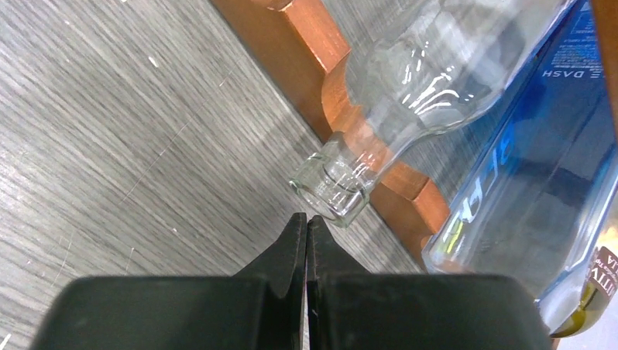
The depth of the blue bottle @ [530, 169] is 17.9 centimeters.
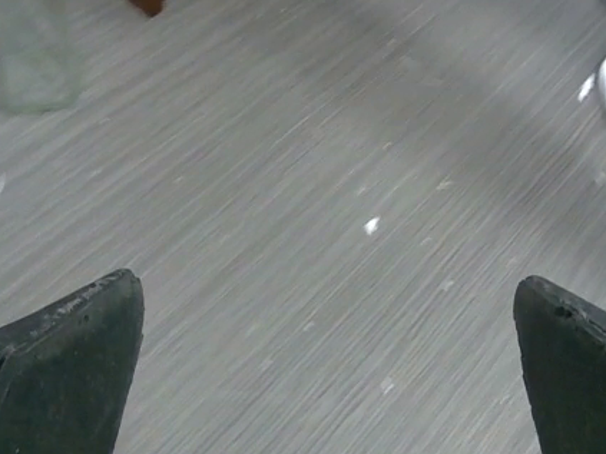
The depth of point [232, 390] is 35.3 centimeters.
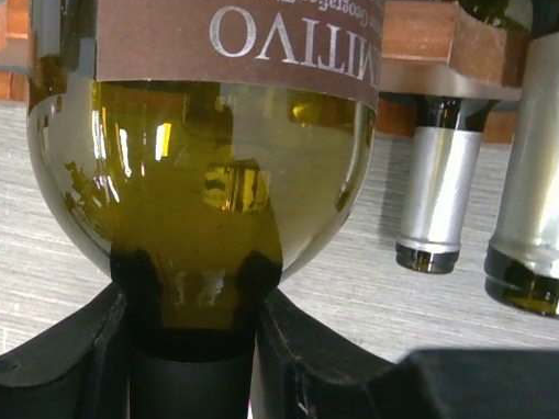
The depth of the wine bottle @ [204, 171] is 8.8 centimeters.
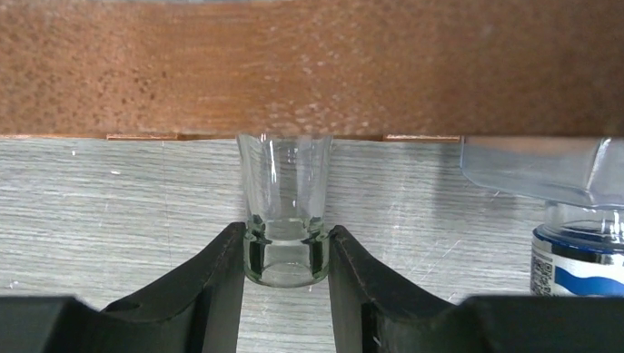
The depth of point [182, 326] is 6.2 centimeters.
